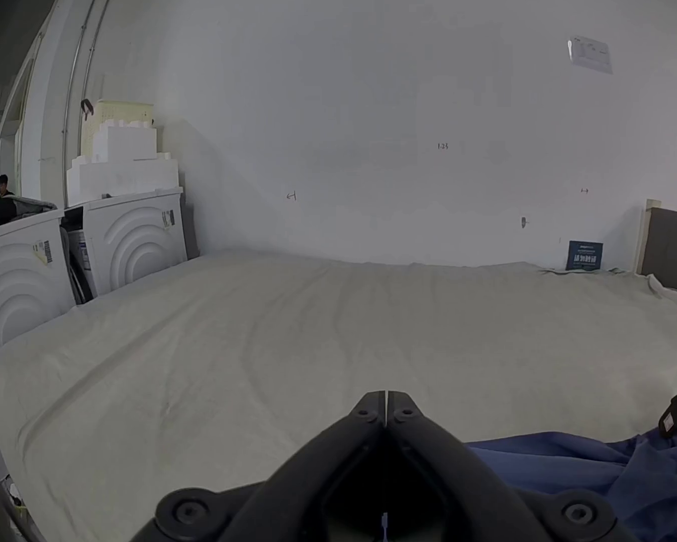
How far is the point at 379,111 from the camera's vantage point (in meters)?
1.009

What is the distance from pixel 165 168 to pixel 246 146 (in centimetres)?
43.9

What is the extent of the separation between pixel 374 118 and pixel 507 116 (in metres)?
0.527

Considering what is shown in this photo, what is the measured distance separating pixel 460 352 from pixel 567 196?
89.6 cm

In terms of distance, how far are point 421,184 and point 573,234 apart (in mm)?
671

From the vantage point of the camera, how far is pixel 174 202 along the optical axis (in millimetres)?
1256

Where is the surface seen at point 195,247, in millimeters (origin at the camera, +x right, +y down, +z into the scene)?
(-813, -129, 1501)

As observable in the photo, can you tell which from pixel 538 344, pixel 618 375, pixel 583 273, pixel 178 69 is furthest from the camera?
pixel 178 69

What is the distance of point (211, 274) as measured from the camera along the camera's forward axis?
970 mm

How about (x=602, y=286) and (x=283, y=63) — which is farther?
(x=283, y=63)

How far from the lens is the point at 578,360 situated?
373mm

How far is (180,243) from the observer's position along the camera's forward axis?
52.01 inches

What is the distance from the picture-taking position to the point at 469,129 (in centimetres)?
91.8

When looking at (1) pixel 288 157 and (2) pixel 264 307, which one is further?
(1) pixel 288 157

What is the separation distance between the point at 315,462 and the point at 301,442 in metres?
0.301

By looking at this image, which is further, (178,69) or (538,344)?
(178,69)

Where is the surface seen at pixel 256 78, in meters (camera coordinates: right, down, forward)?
(-0.424, -0.899, 1.125)

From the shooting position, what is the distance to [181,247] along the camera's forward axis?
1331mm

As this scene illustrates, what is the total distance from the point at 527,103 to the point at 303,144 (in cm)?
93.6

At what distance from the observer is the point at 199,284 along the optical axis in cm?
87.5

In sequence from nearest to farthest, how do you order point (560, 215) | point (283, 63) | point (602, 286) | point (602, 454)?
point (602, 454)
point (602, 286)
point (560, 215)
point (283, 63)

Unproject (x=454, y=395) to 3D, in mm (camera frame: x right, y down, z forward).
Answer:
(165, 184, 367)

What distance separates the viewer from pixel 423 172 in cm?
102.3
